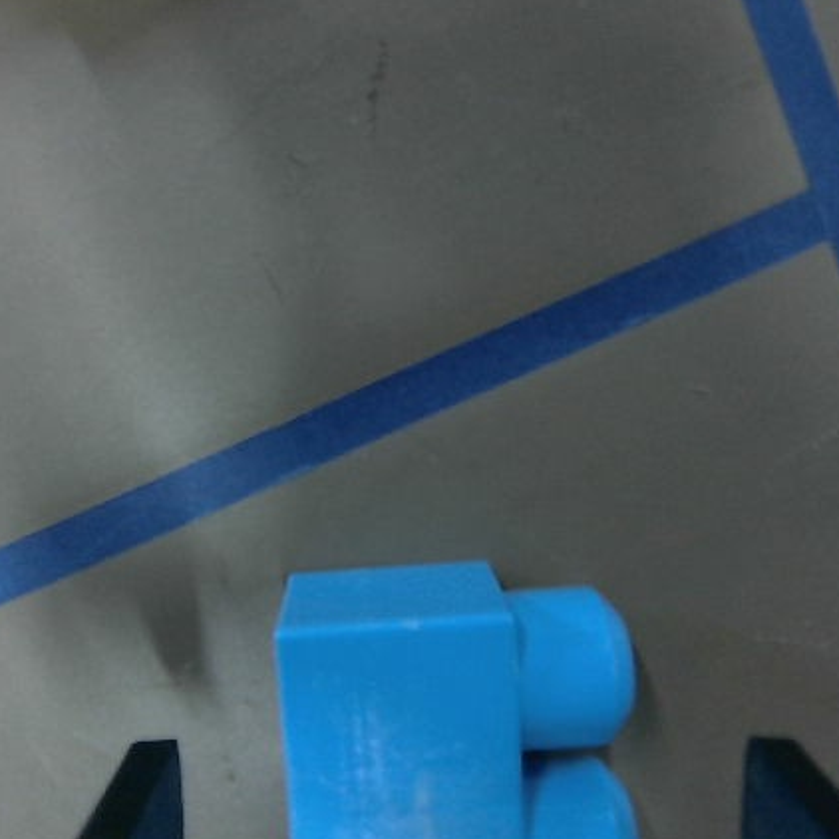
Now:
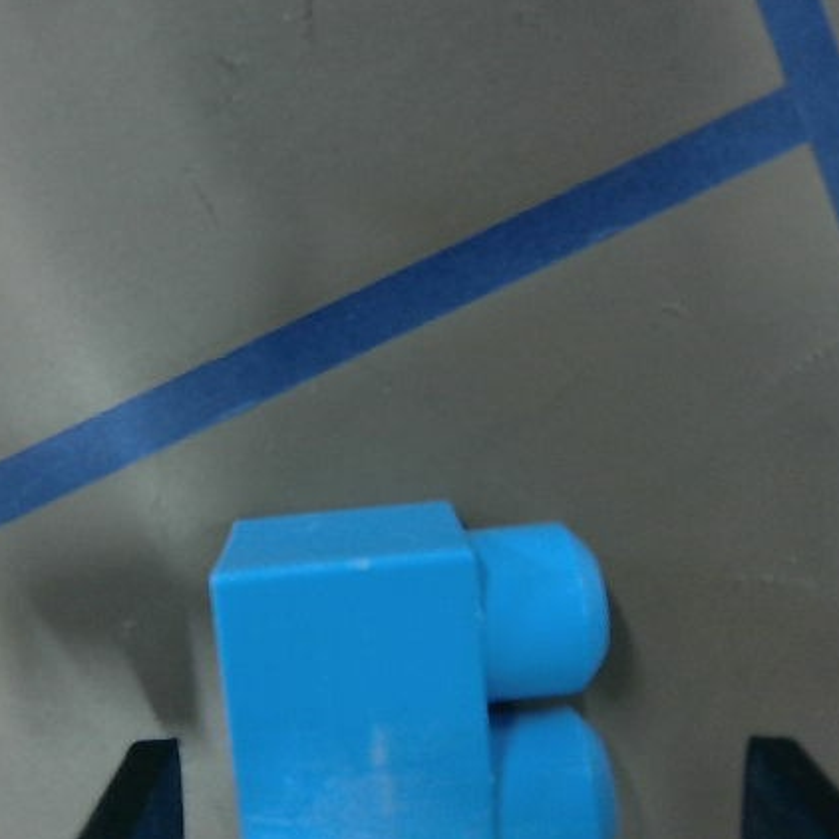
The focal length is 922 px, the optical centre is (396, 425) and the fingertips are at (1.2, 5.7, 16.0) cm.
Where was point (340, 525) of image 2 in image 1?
[389, 584]
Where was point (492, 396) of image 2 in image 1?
[530, 466]
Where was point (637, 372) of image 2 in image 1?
[665, 447]
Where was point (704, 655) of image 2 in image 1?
[724, 711]
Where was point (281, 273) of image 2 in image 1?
[339, 349]
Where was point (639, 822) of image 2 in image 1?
out of view
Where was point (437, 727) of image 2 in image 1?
[475, 774]
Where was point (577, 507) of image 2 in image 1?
[607, 571]
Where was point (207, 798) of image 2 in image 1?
[253, 828]
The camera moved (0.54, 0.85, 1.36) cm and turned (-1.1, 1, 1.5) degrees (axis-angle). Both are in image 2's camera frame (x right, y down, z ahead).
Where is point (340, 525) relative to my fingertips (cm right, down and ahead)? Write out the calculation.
Match in image 1: (389, 584)
Lens distortion: small
With the camera's turn undone = (389, 584) rotated by (1.1, -1, -1.5) degrees = (377, 566)
Disparity in y = 566 - 525 = 41 px
Pixels from centre = 566 - 425 = 141 px
Depth = (focal length * move down - pixels from centre * move ahead) / disparity = (922 * 0.85 - 141 * 1.36) / 41 = (783.7 - 191.76) / 41 = 591.94 / 41 = 14.4 cm
Right of the camera = (x - centre x) * depth / focal length = (340 - 396) * 14.4 / 922 = -0.9 cm
Down from the camera = (y - centre y) * depth / focal length = (525 - 425) * 14.4 / 922 = 1.6 cm
From the fingertips = (right, down, depth) - fingertips = (-0.9, 1.6, 14.4) - (1.2, 5.7, 16.0) = (-2.1, -4.1, -1.6) cm
Between the fingers? no
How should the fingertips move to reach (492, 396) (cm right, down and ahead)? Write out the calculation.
Match in image 1: (530, 466)
Lens distortion: small
With the camera's turn undone = (530, 466) rotated by (1.1, -1, -1.5) degrees = (514, 445)
Disparity in y = 445 - 396 = 49 px
Pixels from centre = 445 - 425 = 20 px
Depth = (focal length * move down - pixels from centre * move ahead) / disparity = (922 * 0.85 - 20 * 1.36) / 49 = (783.7 - 27.2) / 49 = 756.5 / 49 = 15.4 cm
Right of the camera = (x - centre x) * depth / focal length = (492 - 396) * 15.4 / 922 = 1.6 cm
Down from the camera = (y - centre y) * depth / focal length = (396 - 425) * 15.4 / 922 = -0.5 cm
From the fingertips = (right, down, depth) - fingertips = (1.6, -0.5, 15.4) - (1.2, 5.7, 16.0) = (0.4, -6.2, -0.6) cm
Between the fingers? no
